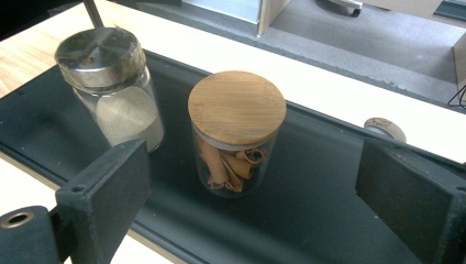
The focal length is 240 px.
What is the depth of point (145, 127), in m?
0.21
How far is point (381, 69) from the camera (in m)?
1.32
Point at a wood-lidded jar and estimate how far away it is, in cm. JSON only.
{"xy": [236, 105], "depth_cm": 16.4}
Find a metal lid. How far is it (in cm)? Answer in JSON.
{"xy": [99, 55], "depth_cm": 16.2}
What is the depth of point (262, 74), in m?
0.34
